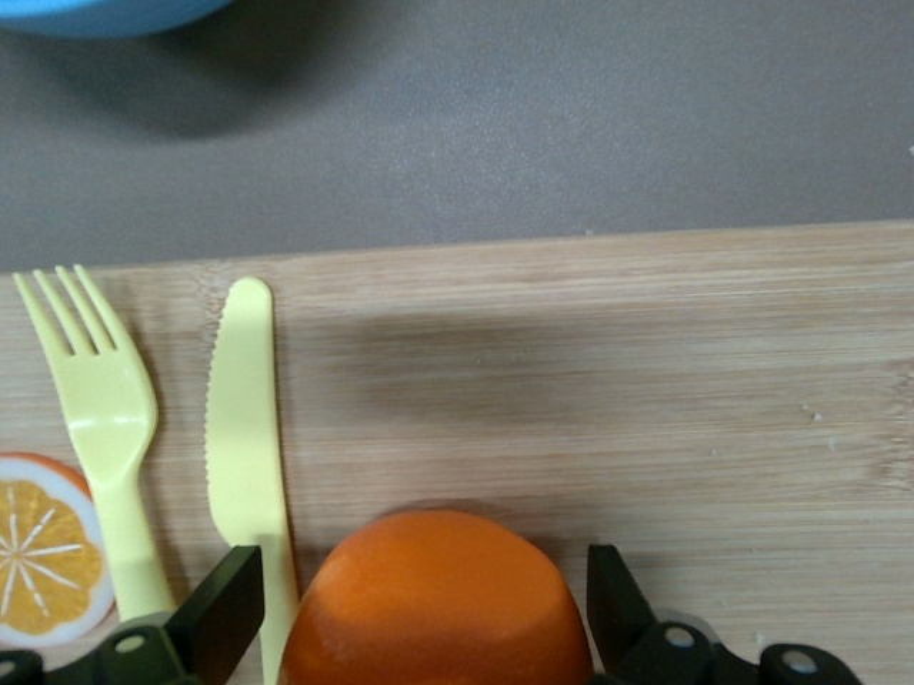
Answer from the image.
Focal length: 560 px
[request] How far is the orange near (430, 598) from where the fingertips are, in millimetres?
[reply] 49
[request] How far off is the wooden cutting board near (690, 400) from the fingertips in each gripper direction, in millimetres?
[reply] right 71, up 50 and back 15
